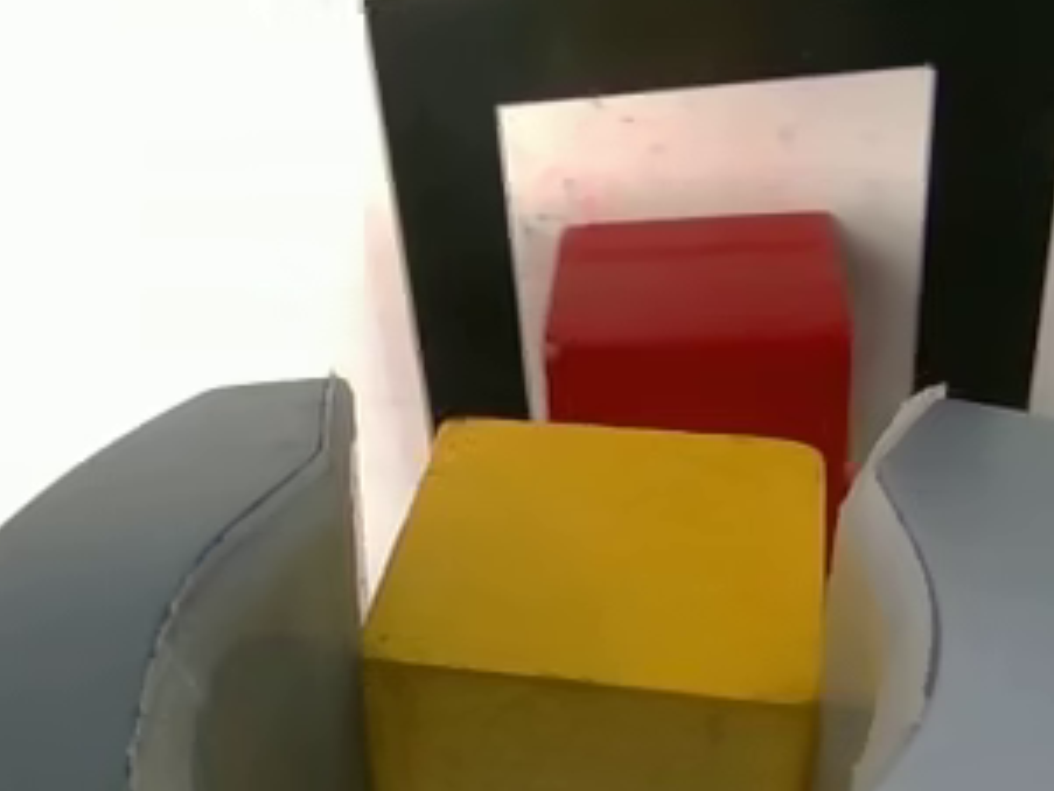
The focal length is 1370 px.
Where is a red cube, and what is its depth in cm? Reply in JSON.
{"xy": [709, 323], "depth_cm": 18.2}
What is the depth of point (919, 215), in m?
0.20
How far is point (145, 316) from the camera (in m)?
0.24
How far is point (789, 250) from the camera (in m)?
0.20
